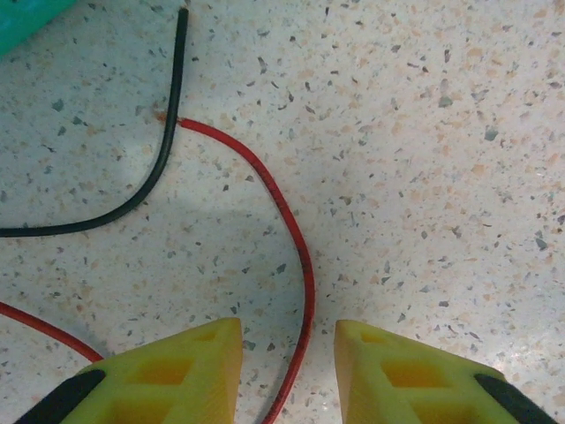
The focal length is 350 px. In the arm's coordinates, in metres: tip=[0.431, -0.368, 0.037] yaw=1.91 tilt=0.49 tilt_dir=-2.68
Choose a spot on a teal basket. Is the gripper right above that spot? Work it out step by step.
Teal basket: pixel (22, 17)
Where the gripper would land: (291, 316)
Offset right in the image ~ -0.082 m
Offset up in the image ~ 0.094 m
Image right, in the arm's axes = (cos(yaw), sin(yaw)) = (cos(1.91), sin(1.91)) = (-0.333, 0.943)
Image up, in the arm's axes = (-sin(yaw), cos(yaw)) = (-0.943, -0.333)
Move = offset right * image right + offset up * image up = -0.082 * (-0.333, 0.943) + 0.094 * (-0.943, -0.333) = (-0.061, -0.109) m
New position = tip + move = (0.431, -0.368) + (-0.061, -0.109) = (0.370, -0.477) m
Distance to move = sqrt((-0.061)**2 + (-0.109)**2) = 0.125 m
Lined up (within 0.02 m)? 0.125 >= 0.02, so no
